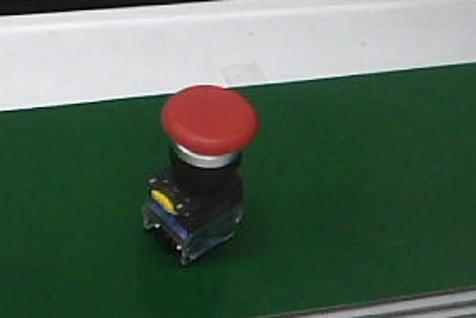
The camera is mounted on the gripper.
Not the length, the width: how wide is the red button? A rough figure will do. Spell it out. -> thirty-eight millimetres
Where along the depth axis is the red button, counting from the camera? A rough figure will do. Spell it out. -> three hundred thirty millimetres
